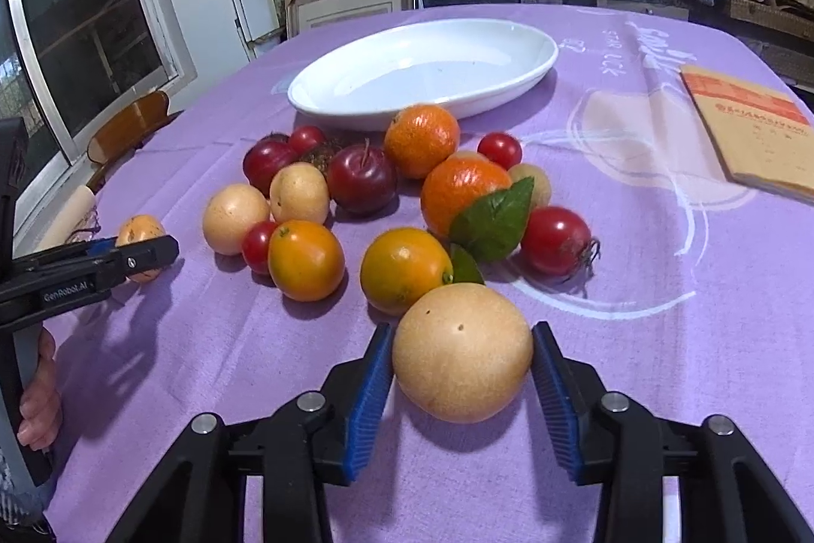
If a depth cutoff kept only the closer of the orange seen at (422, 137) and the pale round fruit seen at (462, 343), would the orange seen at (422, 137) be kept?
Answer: no
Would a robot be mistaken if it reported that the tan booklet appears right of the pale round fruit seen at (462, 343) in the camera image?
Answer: no
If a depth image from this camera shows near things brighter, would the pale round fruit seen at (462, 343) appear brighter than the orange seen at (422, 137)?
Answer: yes
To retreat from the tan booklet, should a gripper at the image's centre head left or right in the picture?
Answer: left
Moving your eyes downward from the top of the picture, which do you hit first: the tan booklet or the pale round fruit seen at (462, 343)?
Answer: the tan booklet
